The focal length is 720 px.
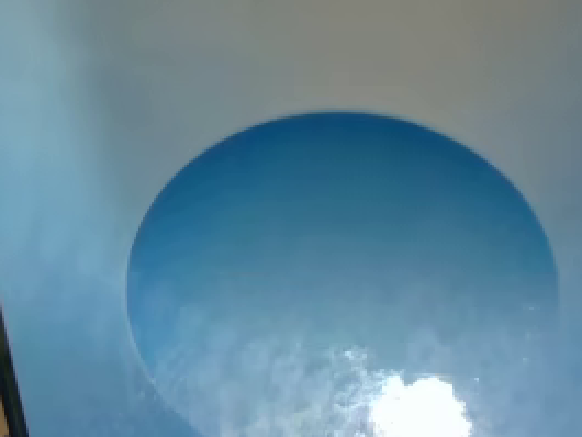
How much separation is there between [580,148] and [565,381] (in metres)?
0.027

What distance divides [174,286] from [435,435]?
34 millimetres

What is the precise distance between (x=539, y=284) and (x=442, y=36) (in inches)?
1.09

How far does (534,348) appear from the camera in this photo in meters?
0.076

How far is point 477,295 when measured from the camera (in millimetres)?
74

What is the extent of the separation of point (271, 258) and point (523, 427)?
0.036 metres

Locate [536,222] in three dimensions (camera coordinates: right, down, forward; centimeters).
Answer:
(2.5, 0.0, 7.1)

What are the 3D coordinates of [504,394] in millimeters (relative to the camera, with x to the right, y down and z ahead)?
(24, 20, 78)

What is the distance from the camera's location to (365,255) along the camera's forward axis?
0.073 meters

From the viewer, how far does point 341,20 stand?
0.065 meters

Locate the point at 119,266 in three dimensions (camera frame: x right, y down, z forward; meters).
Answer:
(-0.017, 0.005, 0.075)

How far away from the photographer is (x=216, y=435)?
0.082 metres

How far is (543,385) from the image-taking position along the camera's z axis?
0.078 m

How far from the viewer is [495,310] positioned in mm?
74

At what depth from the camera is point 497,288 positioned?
7.4cm

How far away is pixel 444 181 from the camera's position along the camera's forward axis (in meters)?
0.070

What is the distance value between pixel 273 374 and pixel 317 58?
3.5 cm
